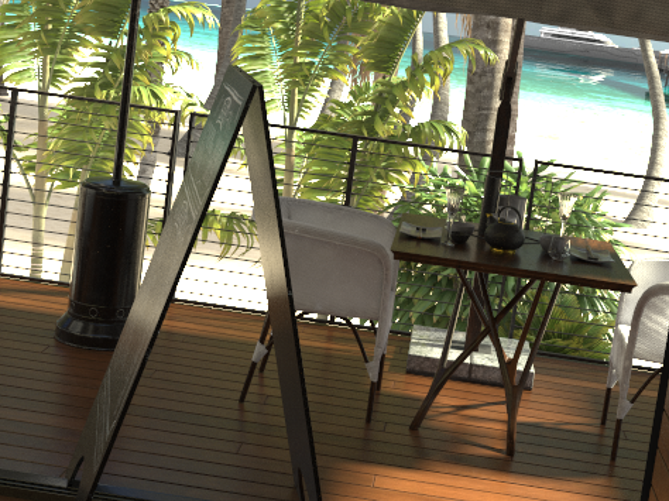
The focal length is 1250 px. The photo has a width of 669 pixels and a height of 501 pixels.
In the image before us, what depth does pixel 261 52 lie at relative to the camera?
12818 mm

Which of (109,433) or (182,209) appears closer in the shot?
(109,433)

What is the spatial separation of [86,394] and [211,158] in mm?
1772

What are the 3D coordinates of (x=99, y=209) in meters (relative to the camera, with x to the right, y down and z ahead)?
(-1.02, -0.18, 5.49)

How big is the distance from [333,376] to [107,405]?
1.99m

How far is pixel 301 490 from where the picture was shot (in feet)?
13.6

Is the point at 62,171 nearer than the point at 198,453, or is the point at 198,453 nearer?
the point at 198,453

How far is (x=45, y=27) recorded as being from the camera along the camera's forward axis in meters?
12.1

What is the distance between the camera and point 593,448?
5.07m

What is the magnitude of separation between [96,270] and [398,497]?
1900mm

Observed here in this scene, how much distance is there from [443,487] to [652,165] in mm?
23109

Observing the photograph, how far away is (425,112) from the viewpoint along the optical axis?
176 feet

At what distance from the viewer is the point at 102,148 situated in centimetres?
1108

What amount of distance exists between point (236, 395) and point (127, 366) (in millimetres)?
1590

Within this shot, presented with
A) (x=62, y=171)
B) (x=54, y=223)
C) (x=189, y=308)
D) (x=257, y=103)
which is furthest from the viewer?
(x=54, y=223)

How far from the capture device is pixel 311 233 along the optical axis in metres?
4.86

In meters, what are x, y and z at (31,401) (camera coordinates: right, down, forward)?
(-1.14, 0.56, 4.82)

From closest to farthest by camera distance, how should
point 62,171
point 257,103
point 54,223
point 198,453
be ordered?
point 257,103 → point 198,453 → point 62,171 → point 54,223

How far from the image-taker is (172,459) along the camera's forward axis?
442 centimetres

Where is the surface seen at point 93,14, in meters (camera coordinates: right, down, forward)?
(-2.06, -2.02, 10.71)

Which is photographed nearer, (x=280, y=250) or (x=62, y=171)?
(x=280, y=250)

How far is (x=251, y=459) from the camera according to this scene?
14.8ft

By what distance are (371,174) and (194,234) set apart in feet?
24.8
